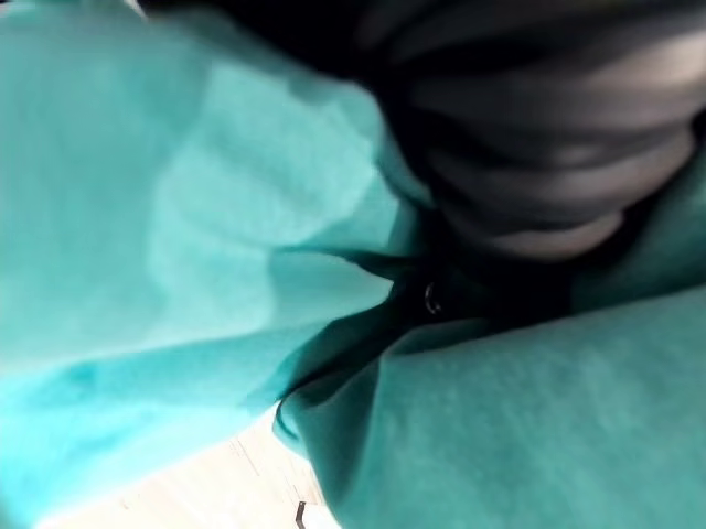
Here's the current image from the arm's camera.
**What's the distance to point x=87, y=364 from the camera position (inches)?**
2.4 in

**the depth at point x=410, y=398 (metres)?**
0.064 m

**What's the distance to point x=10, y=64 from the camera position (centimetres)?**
3.9 cm

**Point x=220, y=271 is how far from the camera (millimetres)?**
67 mm

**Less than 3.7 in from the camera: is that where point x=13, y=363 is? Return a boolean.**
True

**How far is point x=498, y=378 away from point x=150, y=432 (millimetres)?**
72 mm

